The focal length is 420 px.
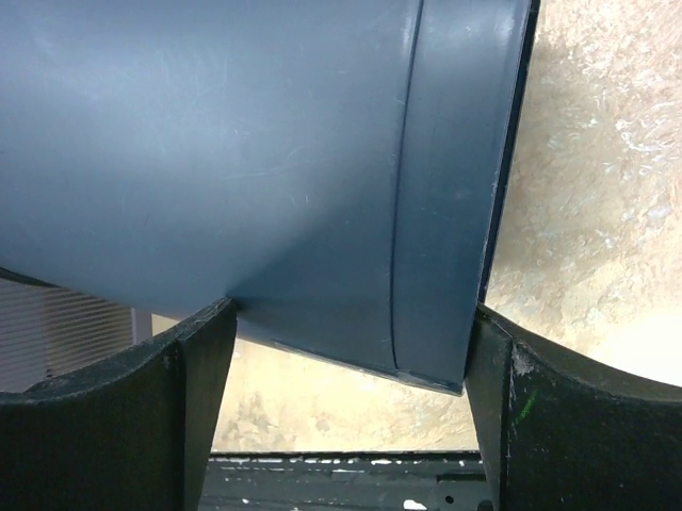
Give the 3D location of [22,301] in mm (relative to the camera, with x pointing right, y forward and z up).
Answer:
(-279, 354, -35)

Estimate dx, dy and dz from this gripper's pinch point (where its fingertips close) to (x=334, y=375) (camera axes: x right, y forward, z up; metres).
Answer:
(-0.011, 0.211, -0.082)

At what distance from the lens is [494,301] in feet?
0.97

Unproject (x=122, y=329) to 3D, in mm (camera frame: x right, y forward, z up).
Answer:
(-237, 436, -72)

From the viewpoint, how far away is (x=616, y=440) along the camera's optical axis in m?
0.06

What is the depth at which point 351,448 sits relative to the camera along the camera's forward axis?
35.9 centimetres

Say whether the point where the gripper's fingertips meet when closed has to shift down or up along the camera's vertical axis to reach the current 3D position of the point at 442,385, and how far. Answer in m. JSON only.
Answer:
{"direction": "down", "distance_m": 0.025}

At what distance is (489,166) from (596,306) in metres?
0.22

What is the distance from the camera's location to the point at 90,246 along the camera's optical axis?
0.475ft

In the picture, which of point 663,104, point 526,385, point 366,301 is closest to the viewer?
point 526,385

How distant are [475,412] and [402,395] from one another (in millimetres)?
215

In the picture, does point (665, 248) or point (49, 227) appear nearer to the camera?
point (49, 227)

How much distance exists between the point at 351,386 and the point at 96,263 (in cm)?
24.8

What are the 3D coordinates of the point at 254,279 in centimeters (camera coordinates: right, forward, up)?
(-2.9, 13.0, -0.6)

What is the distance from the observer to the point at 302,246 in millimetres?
117

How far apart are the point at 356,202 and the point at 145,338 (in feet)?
1.41

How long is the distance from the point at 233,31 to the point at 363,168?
44 millimetres

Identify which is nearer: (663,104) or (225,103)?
(225,103)

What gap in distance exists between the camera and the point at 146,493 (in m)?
0.09

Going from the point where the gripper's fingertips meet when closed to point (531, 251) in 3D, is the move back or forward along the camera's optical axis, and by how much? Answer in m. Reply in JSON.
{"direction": "forward", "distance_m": 0.133}

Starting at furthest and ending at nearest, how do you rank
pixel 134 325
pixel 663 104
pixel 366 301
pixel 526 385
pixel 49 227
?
pixel 134 325 > pixel 663 104 > pixel 49 227 > pixel 366 301 > pixel 526 385

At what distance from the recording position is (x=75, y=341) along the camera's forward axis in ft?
1.28

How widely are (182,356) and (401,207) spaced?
6.4 centimetres

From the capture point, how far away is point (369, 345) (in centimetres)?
13.1

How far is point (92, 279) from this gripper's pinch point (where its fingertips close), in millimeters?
97

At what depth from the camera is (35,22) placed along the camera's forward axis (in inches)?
4.54

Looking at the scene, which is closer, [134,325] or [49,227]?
[49,227]
